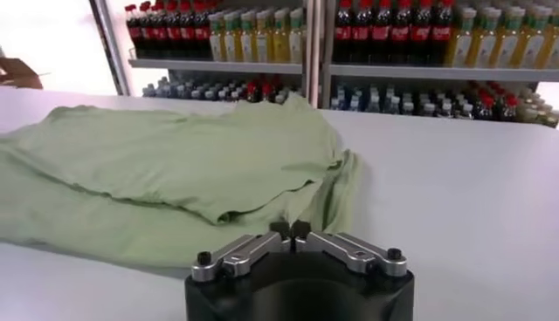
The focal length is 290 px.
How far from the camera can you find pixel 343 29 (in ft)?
3.667

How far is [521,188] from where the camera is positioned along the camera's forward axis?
0.335 metres

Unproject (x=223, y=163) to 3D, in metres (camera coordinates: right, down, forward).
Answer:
(-0.082, 0.000, 0.401)

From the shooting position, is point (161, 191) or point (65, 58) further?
point (65, 58)

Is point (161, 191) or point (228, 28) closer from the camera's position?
point (161, 191)

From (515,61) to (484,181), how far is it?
3.217 feet

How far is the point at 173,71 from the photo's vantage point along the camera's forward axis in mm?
1666

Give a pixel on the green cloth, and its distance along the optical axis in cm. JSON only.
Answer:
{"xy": [175, 167], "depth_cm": 39.5}

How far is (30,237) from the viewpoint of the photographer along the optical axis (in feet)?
0.942

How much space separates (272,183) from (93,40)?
247.5 centimetres

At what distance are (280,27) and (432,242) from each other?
3.709ft

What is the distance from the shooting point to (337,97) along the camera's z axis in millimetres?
1322

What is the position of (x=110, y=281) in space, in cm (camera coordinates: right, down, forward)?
(-14.6, 10.0, 24.4)

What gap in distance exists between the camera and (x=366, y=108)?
1253 millimetres

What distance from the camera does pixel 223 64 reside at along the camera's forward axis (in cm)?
128.7

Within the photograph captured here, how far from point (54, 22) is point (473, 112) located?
9.284 feet

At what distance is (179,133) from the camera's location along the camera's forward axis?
1.606ft

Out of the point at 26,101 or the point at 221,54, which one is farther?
the point at 221,54
